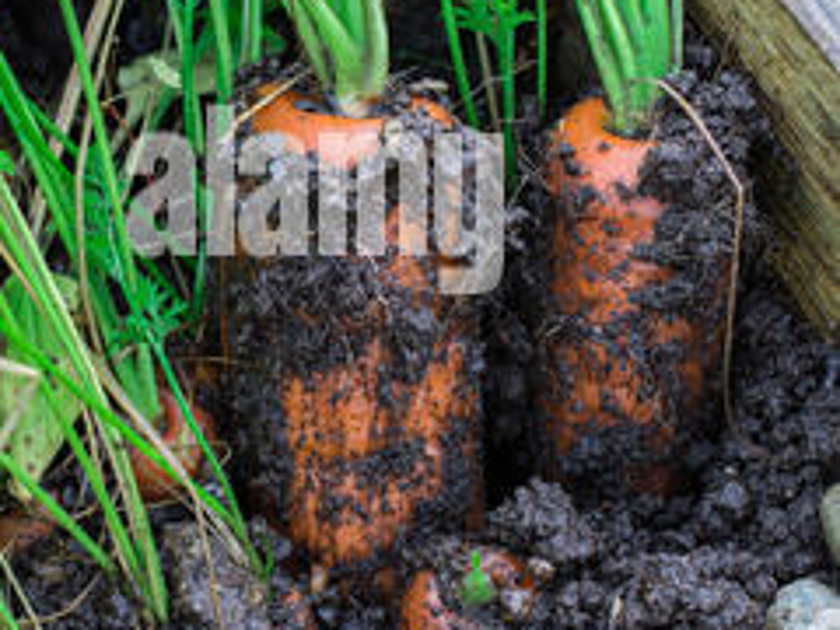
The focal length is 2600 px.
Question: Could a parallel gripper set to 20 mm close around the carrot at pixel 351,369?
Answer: no

